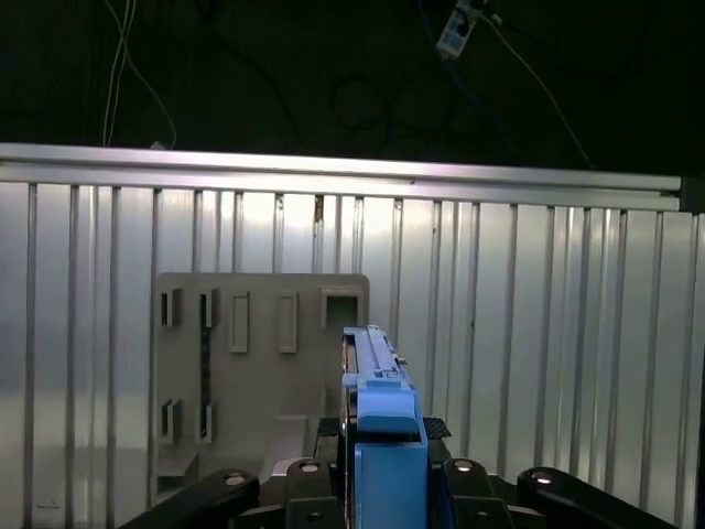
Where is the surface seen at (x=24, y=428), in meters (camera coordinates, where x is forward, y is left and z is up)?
(0.429, 0.323, -0.158)

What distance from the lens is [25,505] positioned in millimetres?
431

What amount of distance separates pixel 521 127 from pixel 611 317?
0.99m

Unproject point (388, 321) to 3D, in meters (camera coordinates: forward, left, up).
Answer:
(0.445, -0.039, -0.052)

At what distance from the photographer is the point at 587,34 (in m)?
1.30

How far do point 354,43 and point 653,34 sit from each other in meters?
0.92

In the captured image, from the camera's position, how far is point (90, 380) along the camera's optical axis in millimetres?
433

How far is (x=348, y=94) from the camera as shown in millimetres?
1264

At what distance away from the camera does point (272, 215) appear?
436 mm

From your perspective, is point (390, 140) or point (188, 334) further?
point (390, 140)

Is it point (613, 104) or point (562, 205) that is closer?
point (562, 205)

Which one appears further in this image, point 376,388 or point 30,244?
point 30,244

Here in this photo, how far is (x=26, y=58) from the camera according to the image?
4.013ft

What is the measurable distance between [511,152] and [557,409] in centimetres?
101.5

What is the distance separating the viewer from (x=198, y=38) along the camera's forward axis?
124.1cm

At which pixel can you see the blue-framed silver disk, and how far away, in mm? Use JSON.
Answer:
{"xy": [375, 365], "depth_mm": 177}

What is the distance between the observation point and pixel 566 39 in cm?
129.8

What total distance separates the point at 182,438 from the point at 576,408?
16.06 inches
